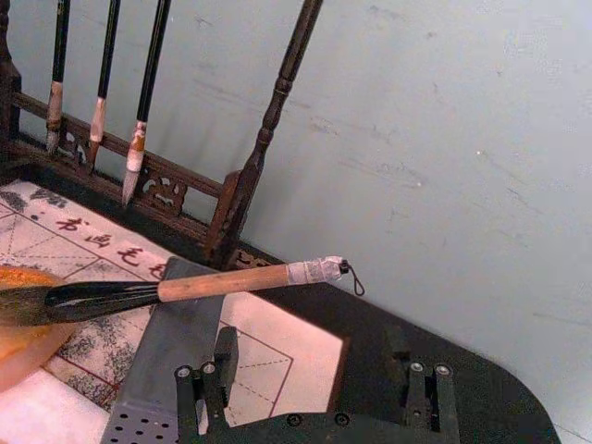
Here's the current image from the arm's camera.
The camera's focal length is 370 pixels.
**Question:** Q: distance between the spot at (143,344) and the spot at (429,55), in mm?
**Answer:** approx 337 mm

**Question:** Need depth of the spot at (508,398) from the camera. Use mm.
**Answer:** Roughly 376 mm.

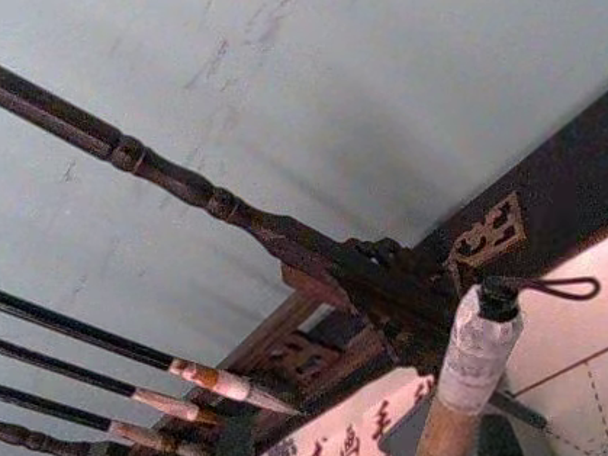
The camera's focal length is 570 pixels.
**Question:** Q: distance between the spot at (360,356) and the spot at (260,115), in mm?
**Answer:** approx 151 mm

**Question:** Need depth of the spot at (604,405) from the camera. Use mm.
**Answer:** Roughly 224 mm.

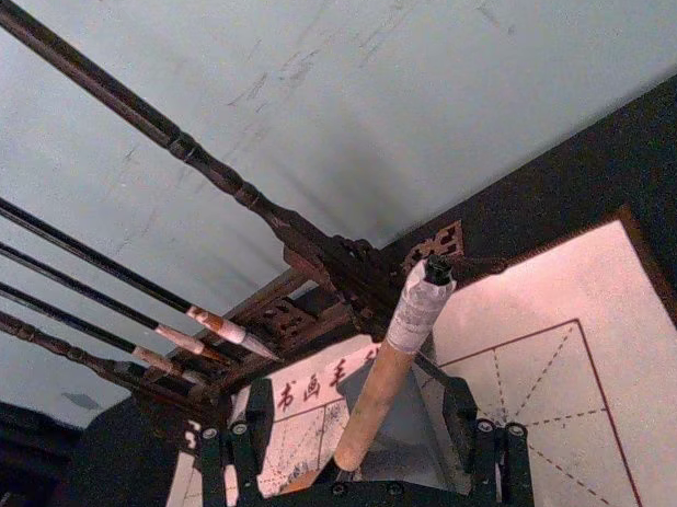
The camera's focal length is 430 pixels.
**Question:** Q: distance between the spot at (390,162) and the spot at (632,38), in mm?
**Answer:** approx 174 mm

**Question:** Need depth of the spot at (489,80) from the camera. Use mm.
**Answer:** Roughly 292 mm.

